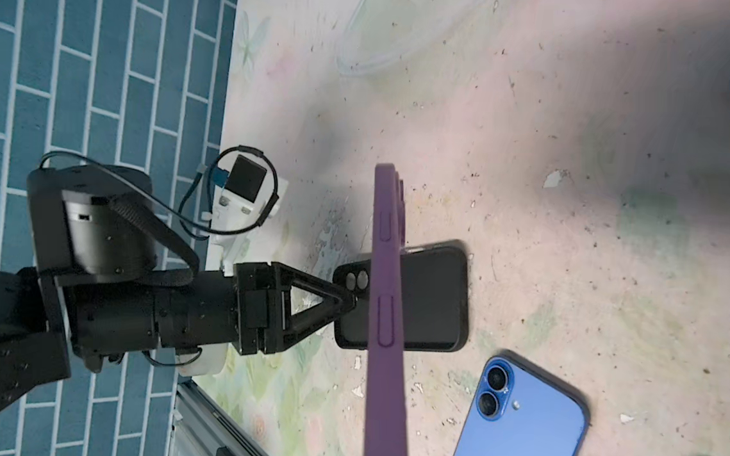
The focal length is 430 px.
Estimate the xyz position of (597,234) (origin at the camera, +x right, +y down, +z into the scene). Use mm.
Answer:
(135, 5, 249)

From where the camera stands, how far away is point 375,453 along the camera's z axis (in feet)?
0.23

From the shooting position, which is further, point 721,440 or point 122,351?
point 122,351

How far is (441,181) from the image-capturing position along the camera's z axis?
34.8 centimetres

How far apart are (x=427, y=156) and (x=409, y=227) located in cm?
5.6

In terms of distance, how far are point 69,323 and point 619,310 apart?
1.060 feet

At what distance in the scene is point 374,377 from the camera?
0.08 m

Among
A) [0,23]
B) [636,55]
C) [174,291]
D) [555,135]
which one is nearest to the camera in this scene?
[636,55]

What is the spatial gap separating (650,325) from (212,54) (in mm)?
729

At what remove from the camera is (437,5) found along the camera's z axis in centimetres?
38.2

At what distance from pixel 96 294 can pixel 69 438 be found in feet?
1.71

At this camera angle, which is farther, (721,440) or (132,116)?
(132,116)

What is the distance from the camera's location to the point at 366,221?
0.41 metres

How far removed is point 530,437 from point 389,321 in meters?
0.21

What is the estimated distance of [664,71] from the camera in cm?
23.8

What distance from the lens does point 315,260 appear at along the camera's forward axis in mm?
466

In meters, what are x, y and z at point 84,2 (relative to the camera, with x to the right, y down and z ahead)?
(-0.379, -0.280, 0.646)

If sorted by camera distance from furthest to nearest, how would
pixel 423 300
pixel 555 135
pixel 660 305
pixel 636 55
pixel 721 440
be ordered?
pixel 423 300 > pixel 555 135 > pixel 636 55 > pixel 660 305 > pixel 721 440

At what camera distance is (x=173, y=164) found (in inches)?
28.45

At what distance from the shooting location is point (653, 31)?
0.25m

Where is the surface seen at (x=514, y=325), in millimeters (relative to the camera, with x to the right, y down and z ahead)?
(99, 62, 279)

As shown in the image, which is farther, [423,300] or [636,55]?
[423,300]

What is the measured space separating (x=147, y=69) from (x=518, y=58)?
58.6 cm
